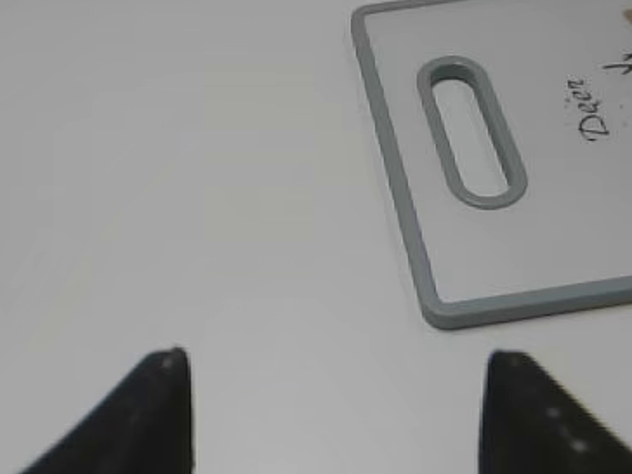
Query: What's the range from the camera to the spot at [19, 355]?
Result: about 39.8cm
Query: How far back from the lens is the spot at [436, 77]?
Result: about 48.3cm
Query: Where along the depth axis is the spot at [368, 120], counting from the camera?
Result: about 47.0cm
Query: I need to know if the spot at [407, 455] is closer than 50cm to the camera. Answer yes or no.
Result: yes
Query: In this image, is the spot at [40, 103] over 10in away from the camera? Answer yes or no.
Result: yes
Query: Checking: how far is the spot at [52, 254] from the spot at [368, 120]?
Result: about 18.2cm
